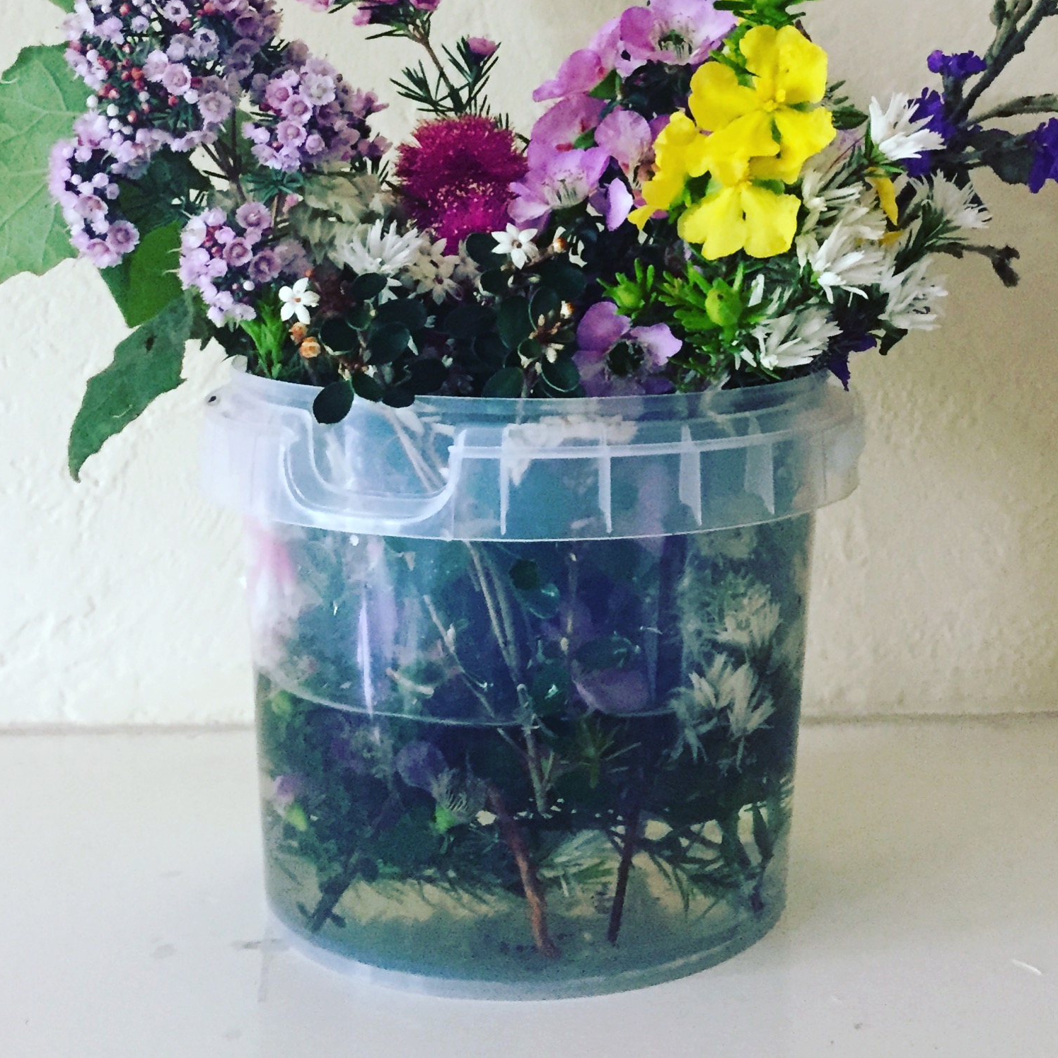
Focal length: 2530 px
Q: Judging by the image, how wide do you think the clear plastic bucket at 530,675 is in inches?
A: approx. 4.7 inches
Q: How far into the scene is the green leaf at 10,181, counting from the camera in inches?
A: approx. 20.6 inches
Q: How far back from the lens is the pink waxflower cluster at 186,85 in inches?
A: approx. 19.5 inches
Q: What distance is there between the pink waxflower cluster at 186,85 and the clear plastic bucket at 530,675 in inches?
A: approx. 5.3 inches
